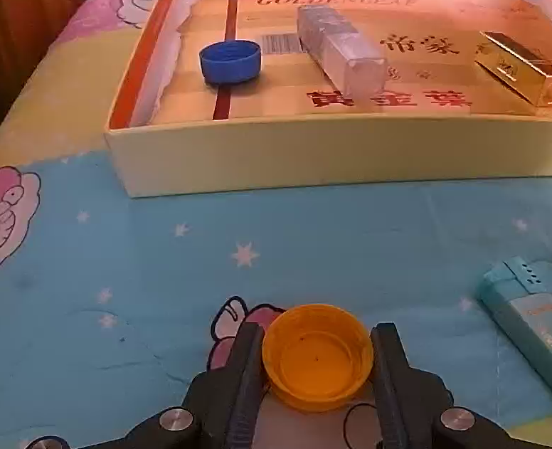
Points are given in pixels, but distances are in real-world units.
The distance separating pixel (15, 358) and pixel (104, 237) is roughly 5.6 cm.
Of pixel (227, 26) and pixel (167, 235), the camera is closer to pixel (167, 235).
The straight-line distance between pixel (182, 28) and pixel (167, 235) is 16.2 cm.
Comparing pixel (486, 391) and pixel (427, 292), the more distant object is pixel (427, 292).
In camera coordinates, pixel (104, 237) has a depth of 15.4 cm.
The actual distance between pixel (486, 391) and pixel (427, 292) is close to 3.8 cm.
